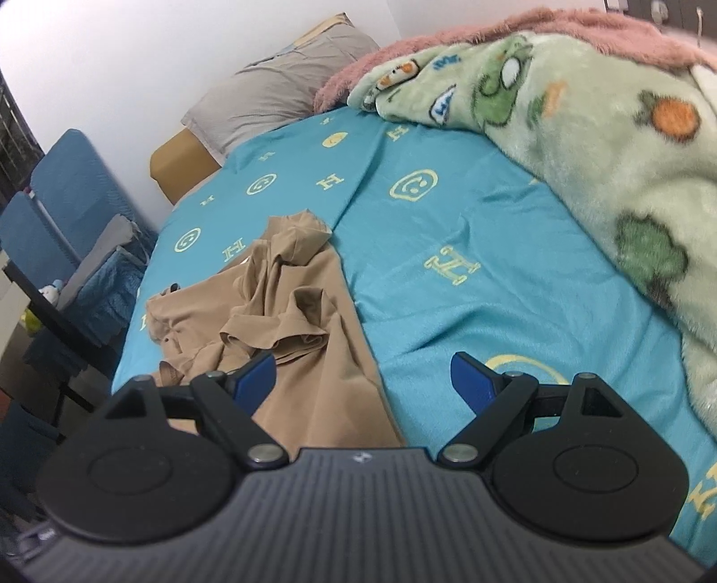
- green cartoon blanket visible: Yes.
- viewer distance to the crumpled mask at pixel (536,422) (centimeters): Crumpled mask not found.
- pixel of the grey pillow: (282,94)
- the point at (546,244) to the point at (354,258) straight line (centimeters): 21
